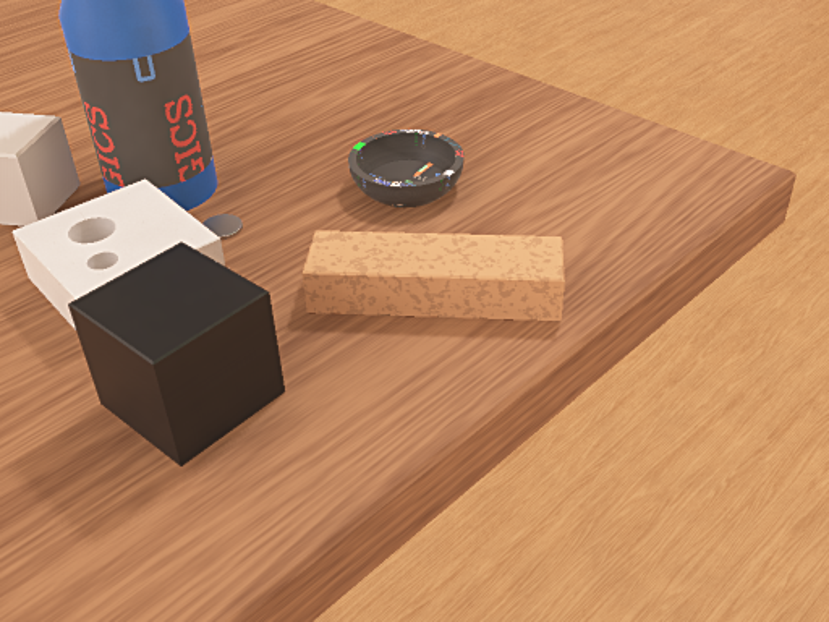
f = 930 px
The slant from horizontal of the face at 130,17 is 64°.
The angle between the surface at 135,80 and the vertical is 0°.
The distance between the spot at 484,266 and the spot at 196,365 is 11.6 centimeters.
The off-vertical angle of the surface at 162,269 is 90°.
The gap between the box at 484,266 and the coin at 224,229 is 4.7 centimeters.
